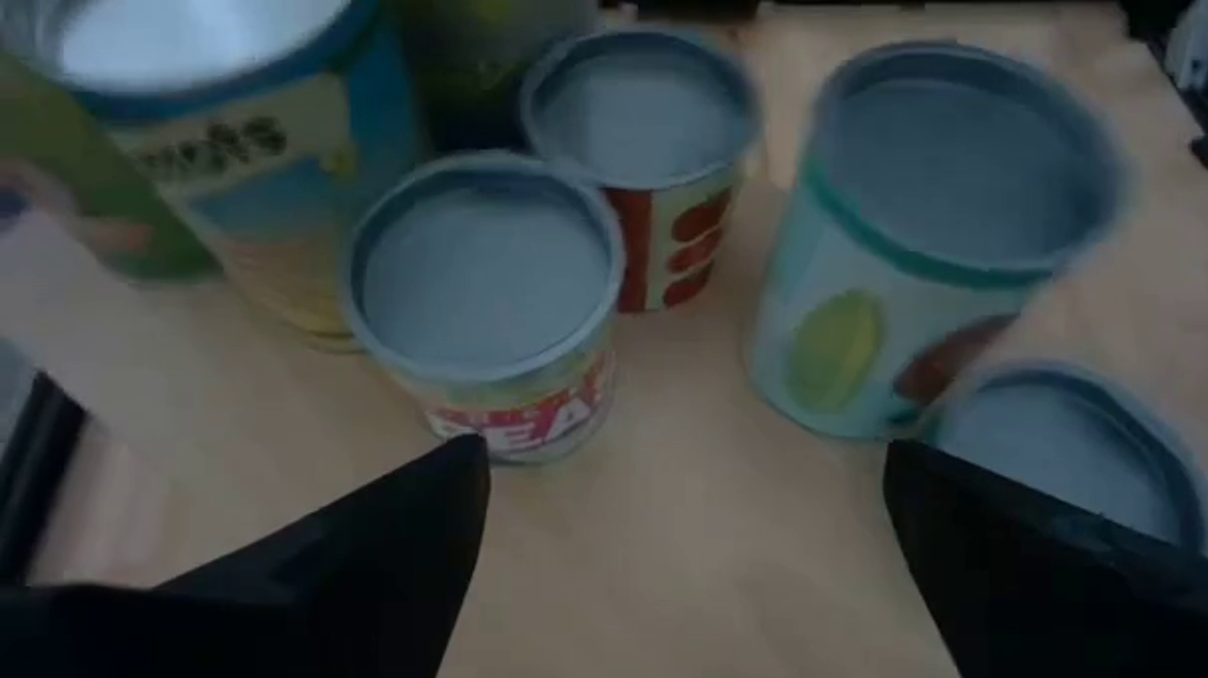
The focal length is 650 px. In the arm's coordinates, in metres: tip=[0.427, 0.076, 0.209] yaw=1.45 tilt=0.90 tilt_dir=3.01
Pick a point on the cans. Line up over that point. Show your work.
Cans: at (479, 296)
Going straight down, the gripper lands at: (683, 565)
Gap right in the picture: about -0.044 m
Gap up in the picture: about 0.043 m
Picture right, in the arm's axes = (cos(yaw), sin(yaw)) = (cos(1.45), sin(1.45)) = (0.121, 0.993)
Picture up, in the arm's axes = (-sin(yaw), cos(yaw)) = (-0.993, 0.121)
Move = gap right * picture right + gap up * picture up = -0.044 * (0.121, 0.993) + 0.043 * (-0.993, 0.121) = (-0.048, -0.038) m
Target = tip + move = (0.427, 0.076) + (-0.048, -0.038) = (0.379, 0.038) m
Distance to move = sqrt((-0.048)^2 + (-0.038)^2) = 0.061 m
Lined up before moving (within 0.02 m)? 0.061 >= 0.02, so no
